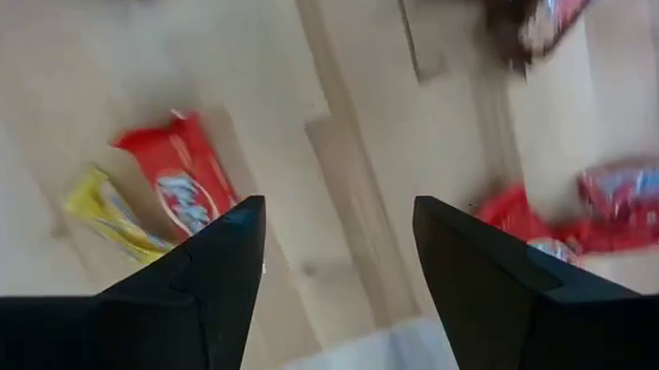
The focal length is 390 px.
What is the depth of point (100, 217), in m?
0.173
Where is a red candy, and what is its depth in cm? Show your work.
Position in the image: (171, 148)
Opposite edges: (154, 187), (210, 147)
Size in the image = sqrt((210 - 154)^2 + (187 - 147)^2) = 69 px
True size: about 3.0 cm
Distance = focal length * true size / size in the image = 390 * 3.0 / 69 = 17.0 cm
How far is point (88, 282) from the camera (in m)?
0.188
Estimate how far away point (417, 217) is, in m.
0.108
